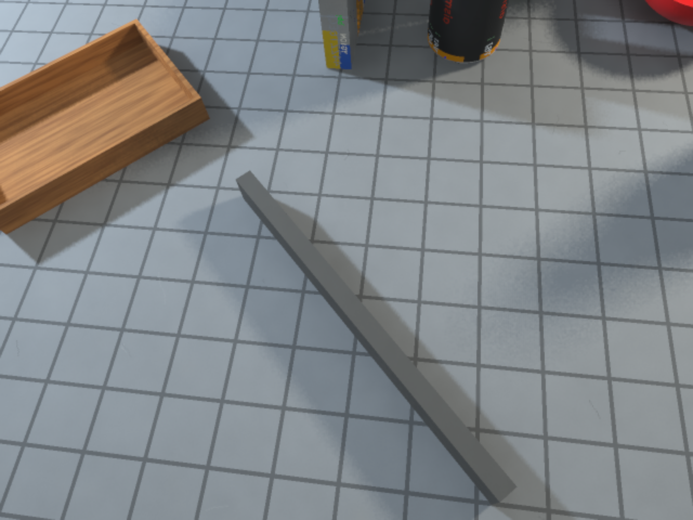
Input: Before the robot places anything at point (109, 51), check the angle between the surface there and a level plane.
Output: About 89°.
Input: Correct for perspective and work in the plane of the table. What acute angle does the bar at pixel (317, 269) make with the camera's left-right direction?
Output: About 53°.
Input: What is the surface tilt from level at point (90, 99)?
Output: About 0°.
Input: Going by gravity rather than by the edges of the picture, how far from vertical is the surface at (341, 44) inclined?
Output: About 0°.
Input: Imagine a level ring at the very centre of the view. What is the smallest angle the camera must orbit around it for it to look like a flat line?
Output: About 63°.
